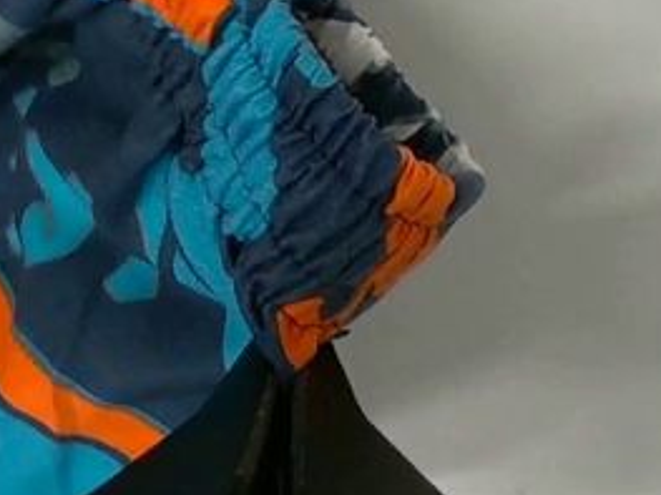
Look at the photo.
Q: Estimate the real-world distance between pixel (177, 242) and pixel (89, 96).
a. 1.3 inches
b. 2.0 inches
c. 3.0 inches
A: a
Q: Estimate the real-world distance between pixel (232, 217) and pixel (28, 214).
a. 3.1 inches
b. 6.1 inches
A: a
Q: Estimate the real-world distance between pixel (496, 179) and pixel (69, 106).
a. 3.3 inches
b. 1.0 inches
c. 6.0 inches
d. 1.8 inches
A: a
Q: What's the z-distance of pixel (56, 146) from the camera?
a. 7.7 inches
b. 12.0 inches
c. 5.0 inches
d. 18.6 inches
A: a
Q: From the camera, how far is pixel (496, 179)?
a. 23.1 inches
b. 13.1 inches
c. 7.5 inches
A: c
